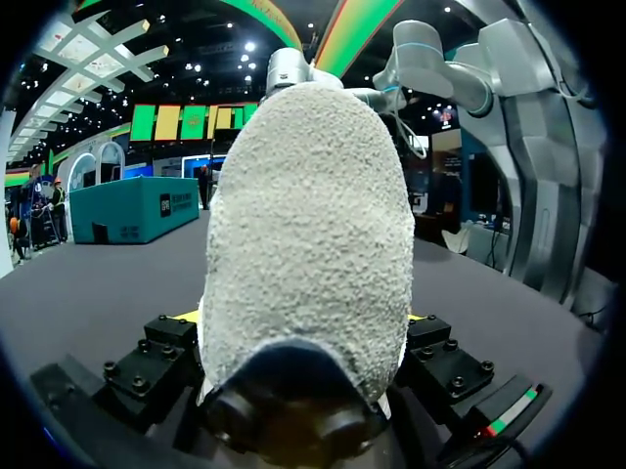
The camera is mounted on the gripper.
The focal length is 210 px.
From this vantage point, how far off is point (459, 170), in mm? Estimated at 2923 millimeters.
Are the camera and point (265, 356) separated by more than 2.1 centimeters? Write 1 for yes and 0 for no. 1
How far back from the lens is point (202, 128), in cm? Around 422.4 centimeters.
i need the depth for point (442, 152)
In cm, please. Maybe 326.9 centimeters.
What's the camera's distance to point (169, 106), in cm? Around 381.8 centimeters.
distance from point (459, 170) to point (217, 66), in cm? Best guess: 573.7 centimeters.
